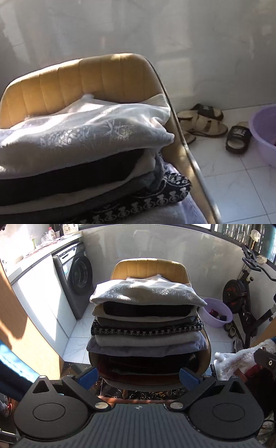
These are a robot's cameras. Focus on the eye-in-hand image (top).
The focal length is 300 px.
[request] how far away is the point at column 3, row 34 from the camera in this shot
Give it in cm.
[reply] Approx. 162.9 cm.
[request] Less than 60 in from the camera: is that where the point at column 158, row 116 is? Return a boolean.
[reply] True
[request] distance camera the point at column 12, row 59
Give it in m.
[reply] Approx. 1.703 m.
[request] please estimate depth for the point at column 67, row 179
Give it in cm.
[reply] Approx. 49.0 cm.
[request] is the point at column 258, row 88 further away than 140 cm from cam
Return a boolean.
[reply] True
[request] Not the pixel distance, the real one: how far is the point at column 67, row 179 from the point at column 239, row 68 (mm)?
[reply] Approx. 1575 mm.
